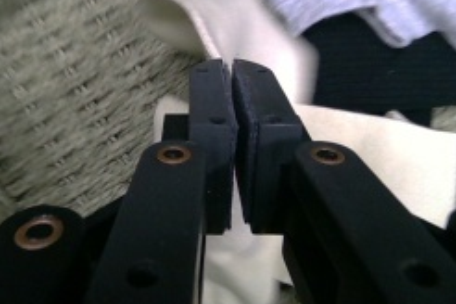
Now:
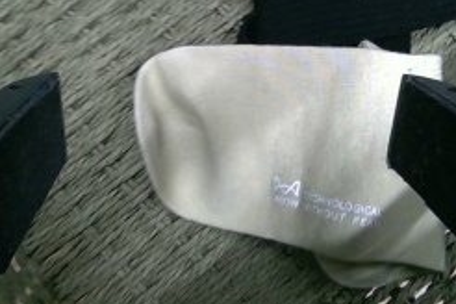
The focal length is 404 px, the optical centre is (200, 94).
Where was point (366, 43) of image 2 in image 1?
[393, 113]
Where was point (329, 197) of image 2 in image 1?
hidden
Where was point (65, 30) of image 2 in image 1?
[119, 65]
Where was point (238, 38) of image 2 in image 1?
hidden
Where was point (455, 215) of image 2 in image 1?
on the gripper
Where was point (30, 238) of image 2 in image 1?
hidden
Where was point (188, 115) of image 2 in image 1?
hidden
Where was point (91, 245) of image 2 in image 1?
hidden
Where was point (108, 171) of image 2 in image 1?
hidden
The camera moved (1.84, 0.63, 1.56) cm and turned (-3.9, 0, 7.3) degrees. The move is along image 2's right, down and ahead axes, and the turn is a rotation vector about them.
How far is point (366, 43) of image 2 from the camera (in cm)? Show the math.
Match in image 1: (393, 113)
Lens distortion: small
Corrected for the turn = (393, 113) rotated by (3.9, 0, -7.3) degrees = (392, 61)
Disparity in x = 392 - 366 = 26 px
Pixels from centre = 392 - 200 = 192 px
Depth = (focal length * move right - pixels from centre * move ahead) / disparity = (404 * 1.84 - 192 * 1.56) / 26 = (743.36 - 299.52) / 26 = 443.84 / 26 = 17.1 cm
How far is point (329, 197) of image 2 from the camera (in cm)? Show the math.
Match in image 1: hidden, so can't triangulate
Estimated depth ≈ 14.8 cm
